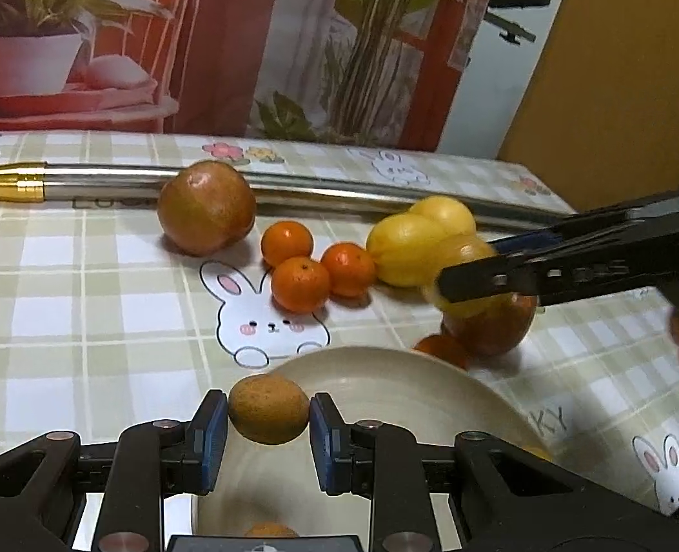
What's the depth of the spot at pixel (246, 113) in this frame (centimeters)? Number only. 70.0
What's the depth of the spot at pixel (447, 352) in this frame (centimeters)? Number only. 30.8
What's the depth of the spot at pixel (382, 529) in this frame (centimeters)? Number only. 6.6
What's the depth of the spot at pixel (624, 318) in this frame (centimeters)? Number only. 46.0
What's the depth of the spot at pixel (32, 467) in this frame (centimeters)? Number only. 8.0
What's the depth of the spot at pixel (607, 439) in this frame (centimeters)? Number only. 30.8
